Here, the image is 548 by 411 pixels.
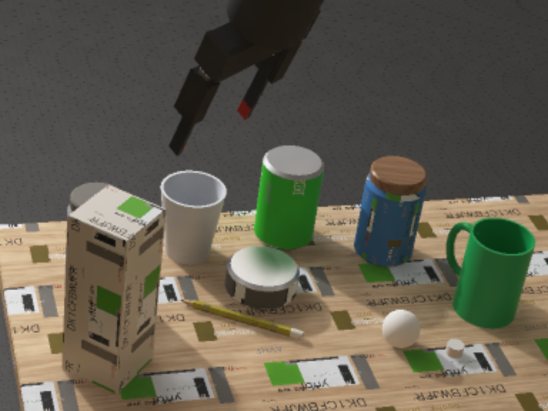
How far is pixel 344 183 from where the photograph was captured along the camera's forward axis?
9.771ft

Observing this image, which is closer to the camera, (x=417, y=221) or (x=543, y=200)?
(x=417, y=221)

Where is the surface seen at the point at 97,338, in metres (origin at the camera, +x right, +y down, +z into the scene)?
(-0.180, 0.137, 1.377)

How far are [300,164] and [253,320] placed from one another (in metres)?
0.208

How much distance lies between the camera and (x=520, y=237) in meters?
1.572

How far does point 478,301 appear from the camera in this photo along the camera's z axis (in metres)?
1.556

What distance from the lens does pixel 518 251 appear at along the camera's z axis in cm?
158.0

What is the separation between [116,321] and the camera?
4.434 feet

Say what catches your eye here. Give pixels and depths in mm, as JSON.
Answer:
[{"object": "pencil", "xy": [244, 318], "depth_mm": 1520}, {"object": "cup", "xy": [191, 221], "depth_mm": 1560}, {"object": "jar", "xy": [390, 211], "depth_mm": 1596}, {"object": "can", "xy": [288, 197], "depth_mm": 1604}]

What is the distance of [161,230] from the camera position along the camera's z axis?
135.5 cm

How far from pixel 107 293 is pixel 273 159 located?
13.85 inches

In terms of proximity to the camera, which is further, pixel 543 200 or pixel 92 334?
pixel 543 200

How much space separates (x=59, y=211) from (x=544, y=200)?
1236 mm

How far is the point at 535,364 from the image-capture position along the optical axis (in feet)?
5.013

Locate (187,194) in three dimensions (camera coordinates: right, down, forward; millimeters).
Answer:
(-104, -13, 1619)

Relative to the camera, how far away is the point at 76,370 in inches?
55.74

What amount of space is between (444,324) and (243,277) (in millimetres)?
241
